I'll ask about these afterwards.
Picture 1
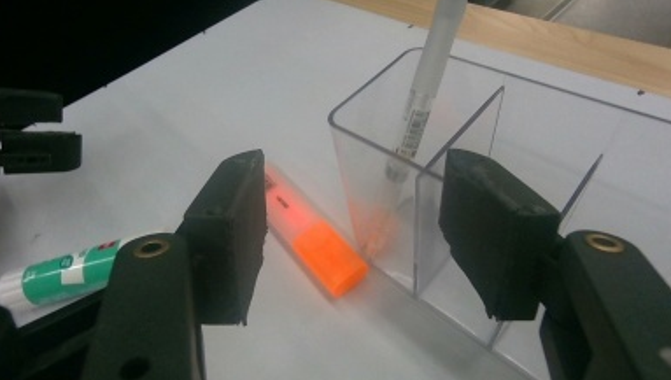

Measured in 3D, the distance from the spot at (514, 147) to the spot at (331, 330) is 12 cm.
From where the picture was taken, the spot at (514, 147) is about 16 cm away.
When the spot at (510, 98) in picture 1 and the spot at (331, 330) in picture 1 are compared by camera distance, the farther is the spot at (331, 330) in picture 1.
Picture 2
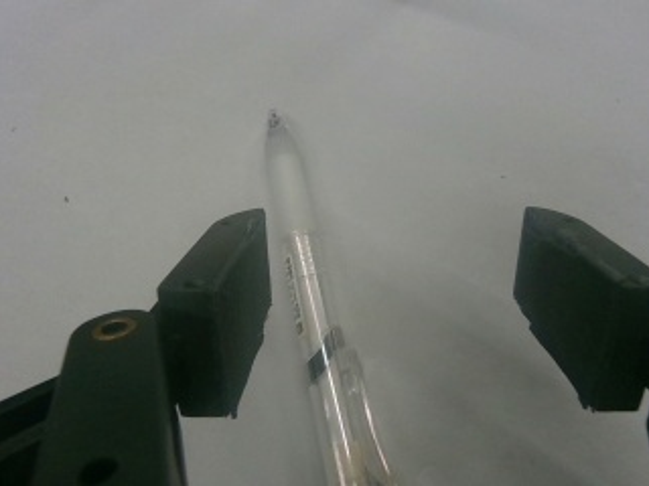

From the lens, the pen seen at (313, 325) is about 13 cm away.
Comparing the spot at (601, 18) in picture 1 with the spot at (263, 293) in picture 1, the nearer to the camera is the spot at (263, 293) in picture 1.
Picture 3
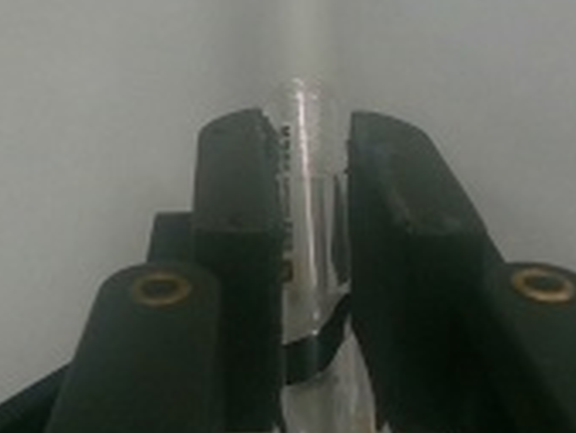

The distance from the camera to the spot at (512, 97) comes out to 14 cm.
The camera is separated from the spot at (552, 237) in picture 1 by 8 cm.
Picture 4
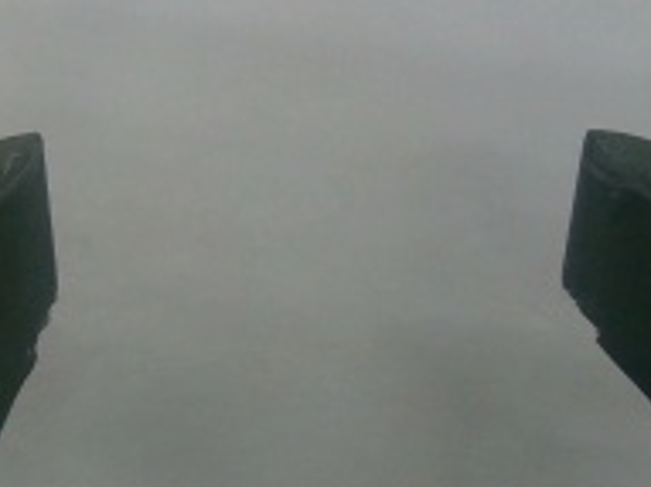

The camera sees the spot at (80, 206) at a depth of 13 cm.
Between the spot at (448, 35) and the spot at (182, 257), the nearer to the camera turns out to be the spot at (182, 257).
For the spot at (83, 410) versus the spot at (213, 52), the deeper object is the spot at (213, 52).
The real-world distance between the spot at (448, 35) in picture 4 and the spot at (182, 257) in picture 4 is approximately 8 cm.
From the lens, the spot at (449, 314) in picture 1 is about 19 cm away.
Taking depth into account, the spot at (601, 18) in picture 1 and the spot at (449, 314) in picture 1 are 193 cm apart.
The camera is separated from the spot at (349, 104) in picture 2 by 16 cm.
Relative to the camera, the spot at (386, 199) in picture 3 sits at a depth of 8 cm.
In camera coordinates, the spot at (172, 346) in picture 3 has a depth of 7 cm.
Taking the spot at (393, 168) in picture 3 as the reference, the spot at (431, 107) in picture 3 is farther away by 5 cm.
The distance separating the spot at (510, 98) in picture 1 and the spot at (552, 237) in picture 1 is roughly 9 cm.
